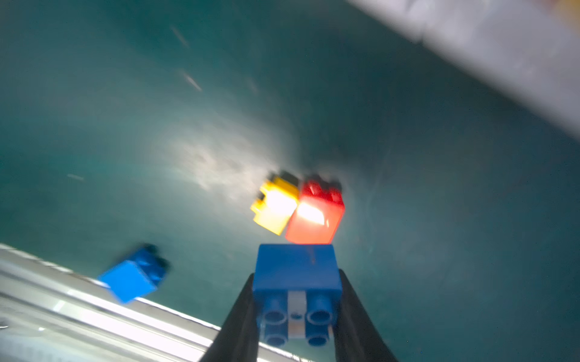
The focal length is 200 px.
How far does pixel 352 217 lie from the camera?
0.532 feet

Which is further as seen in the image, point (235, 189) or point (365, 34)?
point (235, 189)

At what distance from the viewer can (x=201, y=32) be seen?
130 millimetres

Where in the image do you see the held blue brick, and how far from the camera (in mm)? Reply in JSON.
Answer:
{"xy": [296, 266], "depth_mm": 73}

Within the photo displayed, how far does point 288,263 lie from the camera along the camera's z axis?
74 mm

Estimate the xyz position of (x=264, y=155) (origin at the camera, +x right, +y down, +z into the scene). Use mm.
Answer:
(-19, -10, 151)

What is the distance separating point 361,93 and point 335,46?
0.106 ft

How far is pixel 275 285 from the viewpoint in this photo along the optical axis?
68 mm

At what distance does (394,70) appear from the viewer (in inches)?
5.14

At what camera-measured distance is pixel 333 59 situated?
13.1 cm

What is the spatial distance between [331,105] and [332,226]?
80 millimetres

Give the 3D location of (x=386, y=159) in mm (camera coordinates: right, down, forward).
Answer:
(70, -7, 147)

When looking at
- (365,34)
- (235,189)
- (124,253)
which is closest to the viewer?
(365,34)

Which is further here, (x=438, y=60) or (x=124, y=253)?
(x=124, y=253)

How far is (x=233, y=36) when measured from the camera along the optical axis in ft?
0.424

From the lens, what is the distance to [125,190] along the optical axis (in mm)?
164

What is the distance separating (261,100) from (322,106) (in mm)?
42

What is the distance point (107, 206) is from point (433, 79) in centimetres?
26.1
